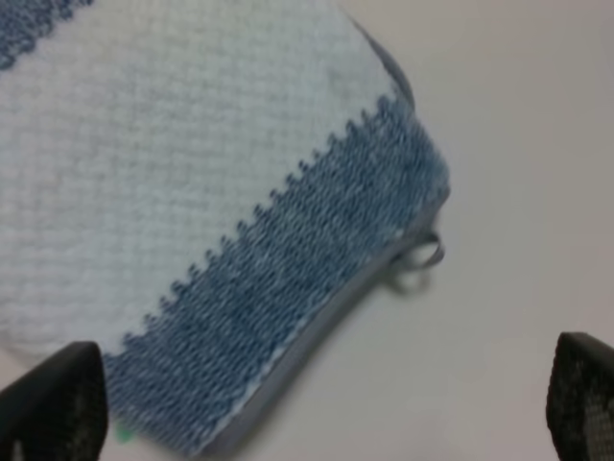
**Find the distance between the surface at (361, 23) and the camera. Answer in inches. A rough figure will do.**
around 10 in

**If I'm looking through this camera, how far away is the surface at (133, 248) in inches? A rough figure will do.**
around 8 in

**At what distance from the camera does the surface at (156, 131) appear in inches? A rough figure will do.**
around 8 in

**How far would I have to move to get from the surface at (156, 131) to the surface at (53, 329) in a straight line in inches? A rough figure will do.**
around 3 in

